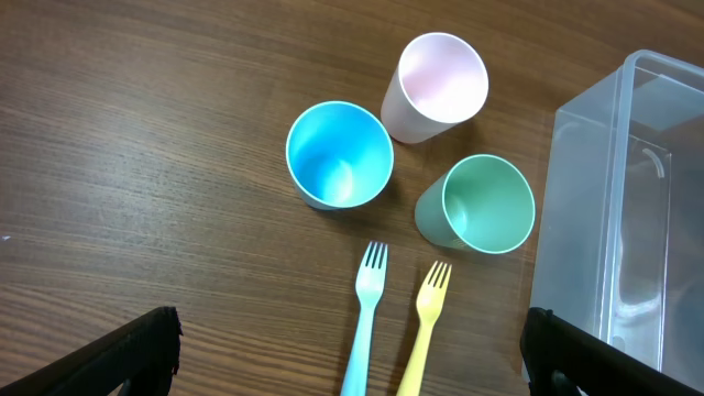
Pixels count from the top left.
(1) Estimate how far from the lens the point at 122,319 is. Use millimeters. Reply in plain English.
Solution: It's 277 mm away.
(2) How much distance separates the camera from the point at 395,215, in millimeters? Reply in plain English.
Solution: 341 mm from the camera.
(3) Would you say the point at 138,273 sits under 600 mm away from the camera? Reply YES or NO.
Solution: YES
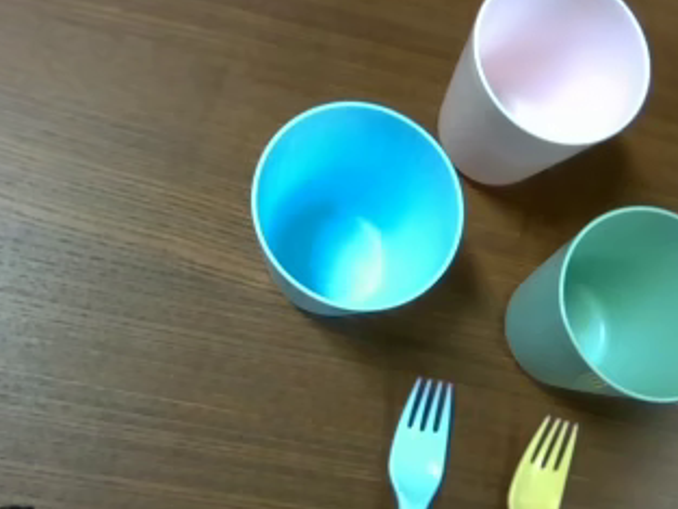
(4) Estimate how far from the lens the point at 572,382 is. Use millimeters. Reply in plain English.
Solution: It's 295 mm away.
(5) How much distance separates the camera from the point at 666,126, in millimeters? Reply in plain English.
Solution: 380 mm from the camera.
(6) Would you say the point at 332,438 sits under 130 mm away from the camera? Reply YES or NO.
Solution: NO
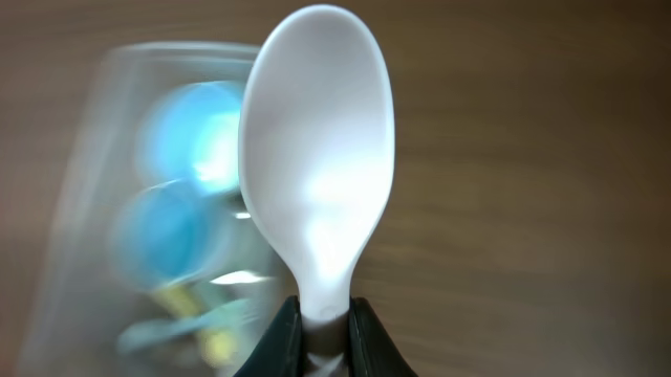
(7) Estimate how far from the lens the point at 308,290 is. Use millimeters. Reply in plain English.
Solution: It's 81 mm away.
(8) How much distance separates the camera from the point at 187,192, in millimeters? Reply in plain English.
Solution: 378 mm from the camera.
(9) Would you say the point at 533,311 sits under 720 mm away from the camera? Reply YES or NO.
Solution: YES
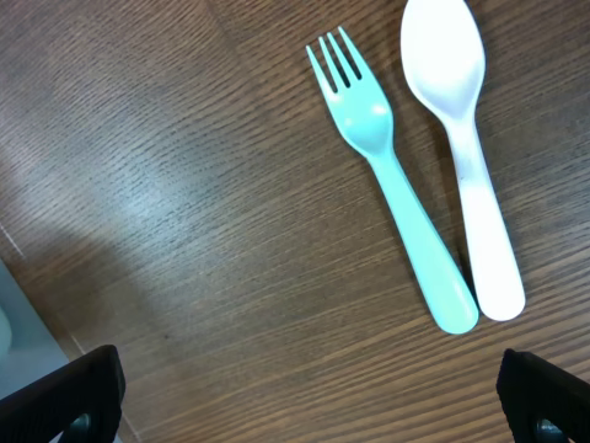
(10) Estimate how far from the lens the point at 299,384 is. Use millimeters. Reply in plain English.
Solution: It's 241 mm away.
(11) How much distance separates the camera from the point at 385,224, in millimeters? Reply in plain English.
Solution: 200 mm from the camera.
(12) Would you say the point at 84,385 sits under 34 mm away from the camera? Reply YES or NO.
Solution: NO
